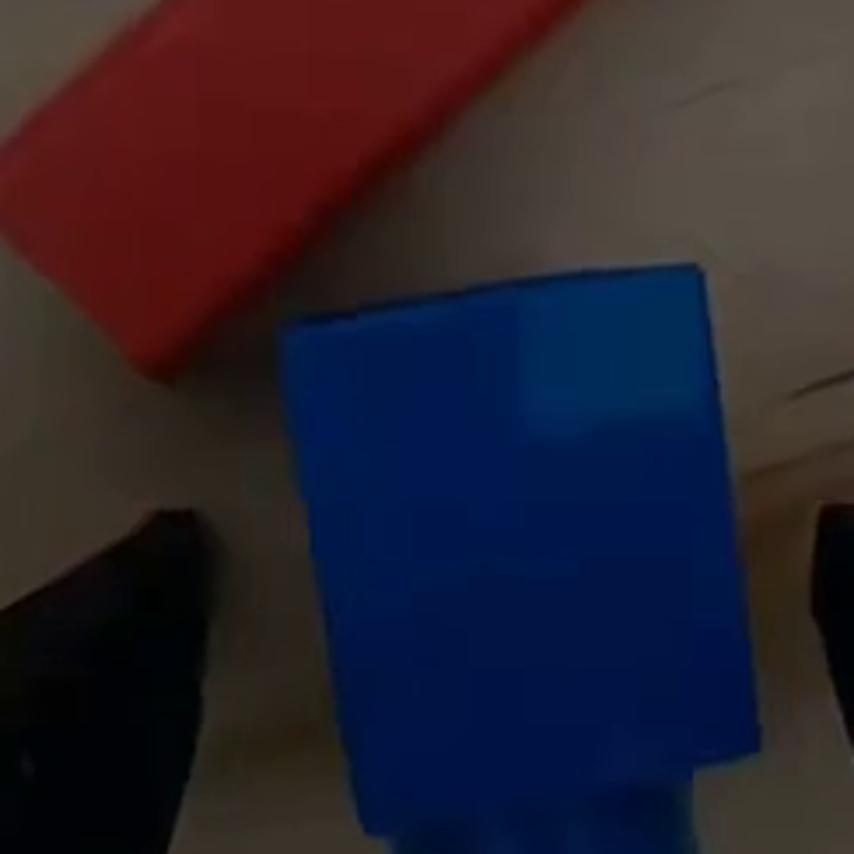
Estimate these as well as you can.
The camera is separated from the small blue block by 3.2 inches.
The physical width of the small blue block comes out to 1.2 inches.
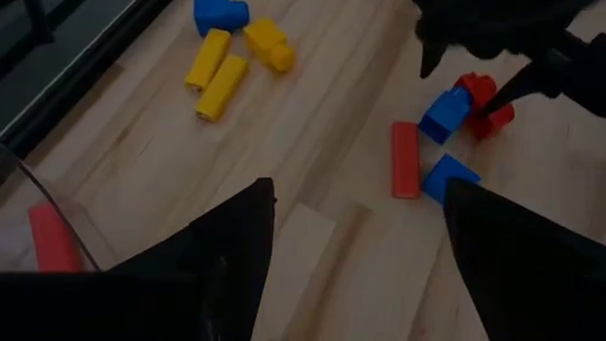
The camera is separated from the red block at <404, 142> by 14.8 inches.
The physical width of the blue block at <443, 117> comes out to 1.3 inches.
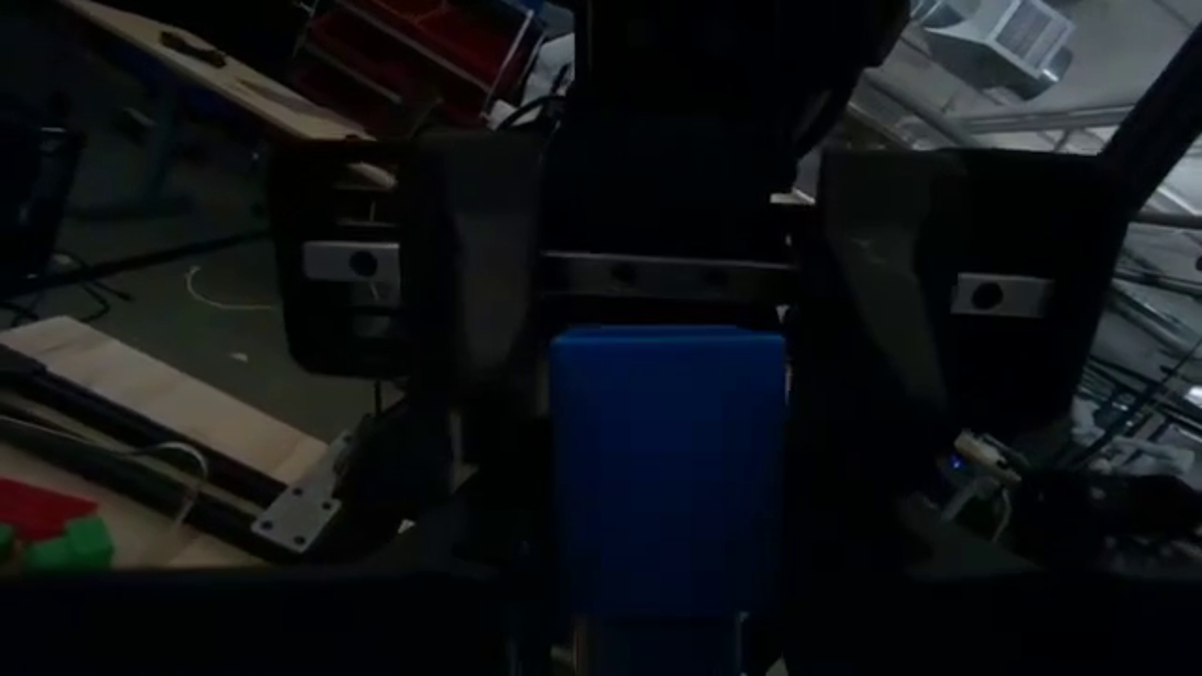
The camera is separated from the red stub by 16.2 inches.
